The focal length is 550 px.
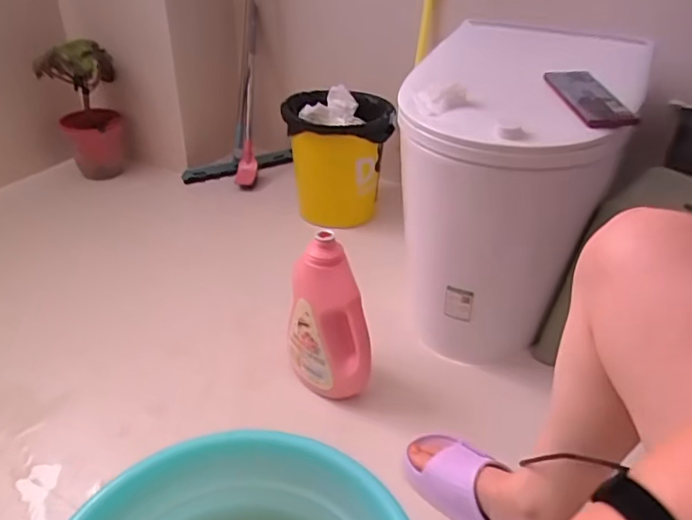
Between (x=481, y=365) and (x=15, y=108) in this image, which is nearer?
(x=481, y=365)

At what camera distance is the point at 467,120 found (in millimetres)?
833

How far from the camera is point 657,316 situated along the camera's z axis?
0.41 meters

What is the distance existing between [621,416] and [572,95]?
0.49 meters

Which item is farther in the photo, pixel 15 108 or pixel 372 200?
pixel 15 108

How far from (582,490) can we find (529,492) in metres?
0.06

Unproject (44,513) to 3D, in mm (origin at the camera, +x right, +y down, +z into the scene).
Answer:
(-401, 337, 739)

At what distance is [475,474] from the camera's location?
2.388 feet

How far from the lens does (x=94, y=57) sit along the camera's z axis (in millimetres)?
1544

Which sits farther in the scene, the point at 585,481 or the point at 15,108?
the point at 15,108

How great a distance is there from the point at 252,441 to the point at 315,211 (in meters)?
0.87

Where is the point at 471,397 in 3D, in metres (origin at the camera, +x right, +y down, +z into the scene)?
(0.219, 0.241, 0.968)

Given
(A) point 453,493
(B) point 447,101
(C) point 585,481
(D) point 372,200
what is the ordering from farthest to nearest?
(D) point 372,200 → (B) point 447,101 → (A) point 453,493 → (C) point 585,481

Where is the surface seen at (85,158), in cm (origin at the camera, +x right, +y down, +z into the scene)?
(-79.7, -31.0, 168.7)

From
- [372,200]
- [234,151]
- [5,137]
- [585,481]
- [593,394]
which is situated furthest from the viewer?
[5,137]

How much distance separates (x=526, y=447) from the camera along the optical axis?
93.0 cm

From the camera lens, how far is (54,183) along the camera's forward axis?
172.8cm

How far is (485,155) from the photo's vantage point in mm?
749

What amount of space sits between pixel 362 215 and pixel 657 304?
1.10 meters

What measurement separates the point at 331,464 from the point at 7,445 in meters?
0.55

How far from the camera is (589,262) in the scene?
493 mm

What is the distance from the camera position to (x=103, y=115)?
176.3 centimetres

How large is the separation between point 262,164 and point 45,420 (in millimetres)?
1080
